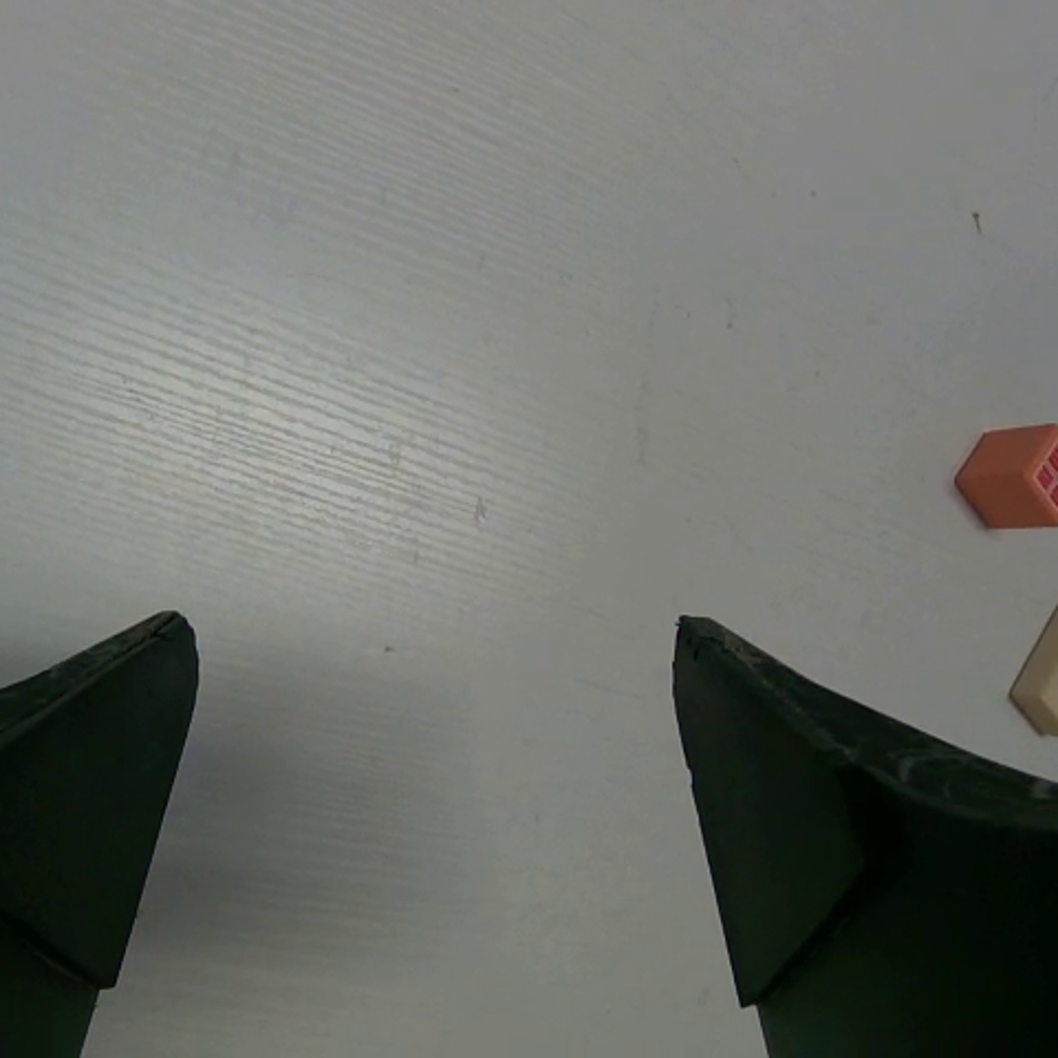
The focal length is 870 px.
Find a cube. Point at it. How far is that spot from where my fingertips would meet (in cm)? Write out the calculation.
Where the fingertips would meet: pixel (430, 635), depth: about 14.9 cm
Cube: pixel (1023, 474), depth: about 32.8 cm
Ahead = object depth - fingertip depth = 32.8 - 14.9 = 17.9 cm
Right of the fingertips: about 22.1 cm
Down from the fingertips: about -4.1 cm
Total distance = sqrt(ahead^2 + right^2 + down^2) = sqrt(17.9^2 + 22.1^2 + (-4.1)^2) = 28.7 cm
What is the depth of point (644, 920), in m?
0.296
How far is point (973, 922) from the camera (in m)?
0.063
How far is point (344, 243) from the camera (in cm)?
26.0
